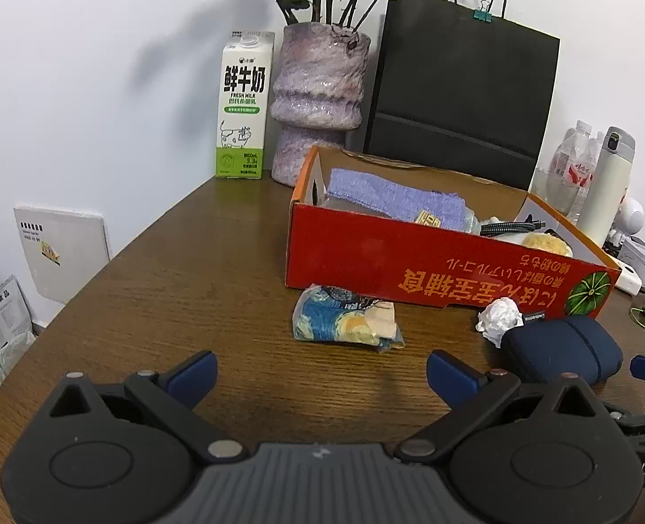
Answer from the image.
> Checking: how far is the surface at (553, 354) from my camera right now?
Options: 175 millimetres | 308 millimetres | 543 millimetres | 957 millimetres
175 millimetres
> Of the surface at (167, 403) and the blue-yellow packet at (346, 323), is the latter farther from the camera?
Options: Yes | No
Yes
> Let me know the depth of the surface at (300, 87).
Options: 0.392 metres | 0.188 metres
0.392 metres
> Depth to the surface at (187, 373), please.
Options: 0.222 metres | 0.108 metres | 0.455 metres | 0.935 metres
0.108 metres
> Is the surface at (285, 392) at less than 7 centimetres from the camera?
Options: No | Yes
No
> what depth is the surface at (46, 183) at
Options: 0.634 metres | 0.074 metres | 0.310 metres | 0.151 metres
0.634 metres
